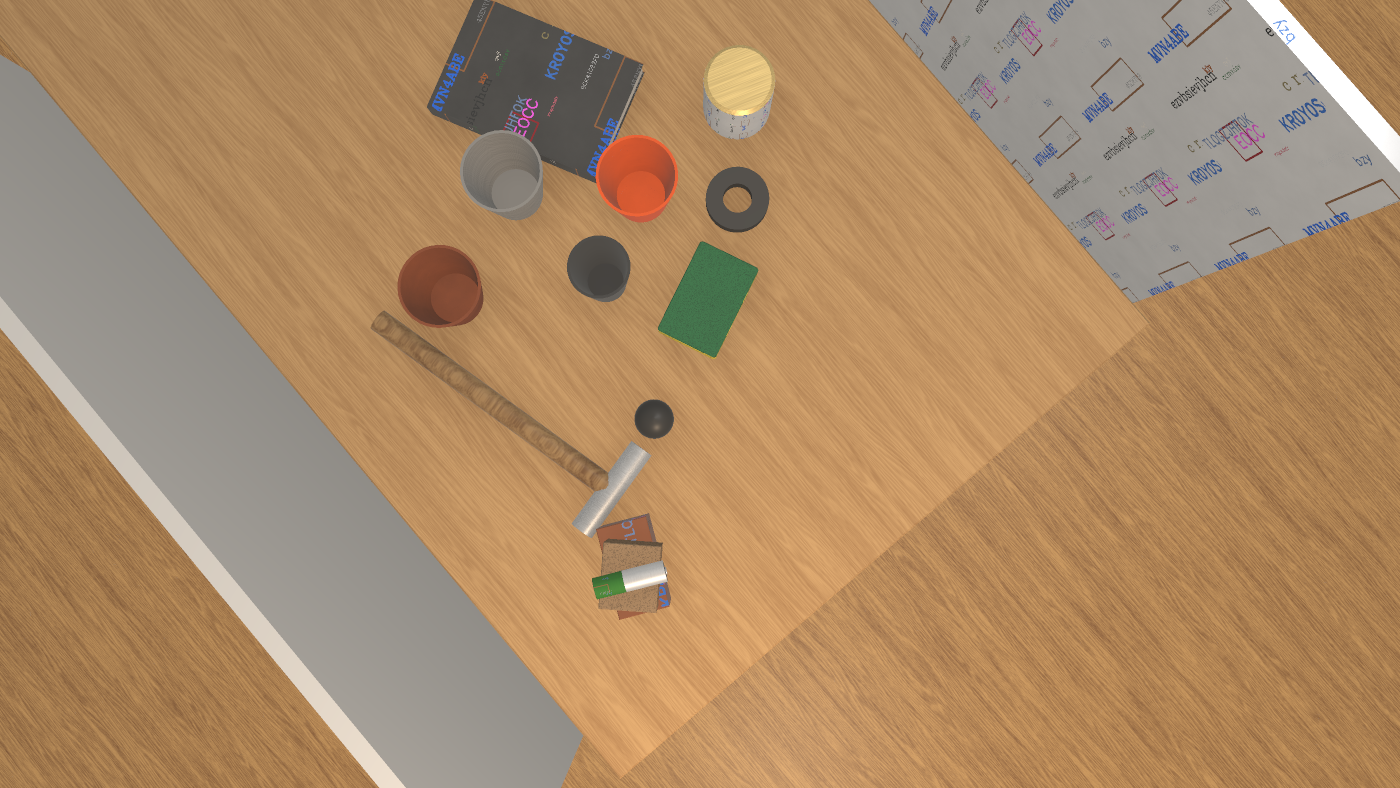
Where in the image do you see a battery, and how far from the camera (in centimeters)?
(629, 579), 129.8 centimeters

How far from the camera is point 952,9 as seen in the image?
1.654m

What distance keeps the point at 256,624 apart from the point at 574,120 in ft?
2.036

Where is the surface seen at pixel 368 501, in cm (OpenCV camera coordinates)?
(-51.8, 16.8, 213.1)

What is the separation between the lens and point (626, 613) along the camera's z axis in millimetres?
1388

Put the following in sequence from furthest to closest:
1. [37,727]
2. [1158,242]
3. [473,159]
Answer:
[37,727], [1158,242], [473,159]

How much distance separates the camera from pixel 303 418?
2.164 m

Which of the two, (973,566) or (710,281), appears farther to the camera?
(973,566)

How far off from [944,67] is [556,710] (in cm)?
116.1

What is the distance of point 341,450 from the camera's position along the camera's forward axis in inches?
87.92

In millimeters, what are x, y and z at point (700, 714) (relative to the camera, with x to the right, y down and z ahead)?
(1, 532, 2263)

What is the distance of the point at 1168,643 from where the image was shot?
2271 mm

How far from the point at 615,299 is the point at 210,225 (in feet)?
1.493

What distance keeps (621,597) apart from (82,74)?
2.772 feet

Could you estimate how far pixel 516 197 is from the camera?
1.504 metres

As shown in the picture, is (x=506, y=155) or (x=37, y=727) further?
(x=37, y=727)

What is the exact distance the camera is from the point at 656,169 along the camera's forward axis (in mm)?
1483

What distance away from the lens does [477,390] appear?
4.824 ft
